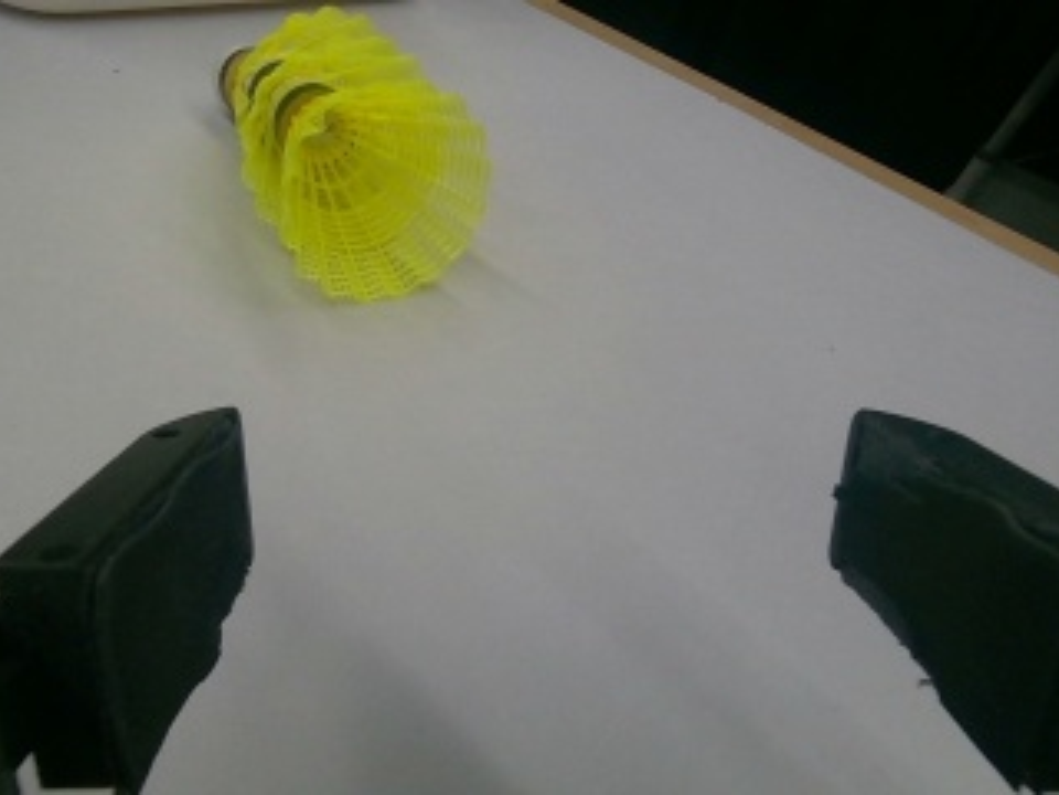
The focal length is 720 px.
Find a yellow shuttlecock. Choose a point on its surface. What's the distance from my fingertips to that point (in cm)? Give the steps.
Where the fingertips would meet: at (535, 439), depth ≈ 11.2 cm
Yellow shuttlecock: at (365, 160), depth ≈ 21.9 cm
Forward = object depth - fingertip depth = 21.9 - 11.2 = 10.7 cm
Right of the fingertips ≈ -4.3 cm
Down from the fingertips ≈ -7.8 cm
Straight-line distance = √(forward² + right² + down²) = √(10.7² + (-4.3)² + (-7.8)²) = 13.9 cm
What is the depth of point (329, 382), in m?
0.190
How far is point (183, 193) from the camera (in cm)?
23.6
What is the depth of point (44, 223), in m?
0.211
